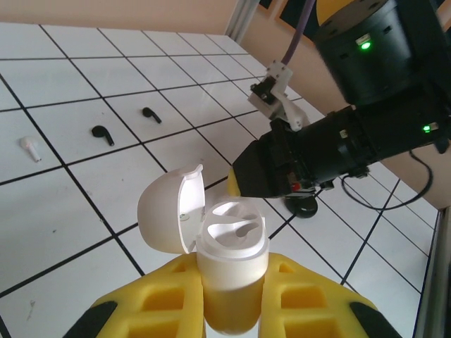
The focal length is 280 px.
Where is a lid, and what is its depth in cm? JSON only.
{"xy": [168, 232], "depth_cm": 8.7}
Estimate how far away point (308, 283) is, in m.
0.074
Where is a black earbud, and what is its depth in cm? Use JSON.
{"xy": [99, 130], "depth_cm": 34.5}
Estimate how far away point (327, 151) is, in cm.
24.2
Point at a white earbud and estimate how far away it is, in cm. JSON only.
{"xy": [29, 142], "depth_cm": 29.7}
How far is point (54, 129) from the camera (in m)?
0.327
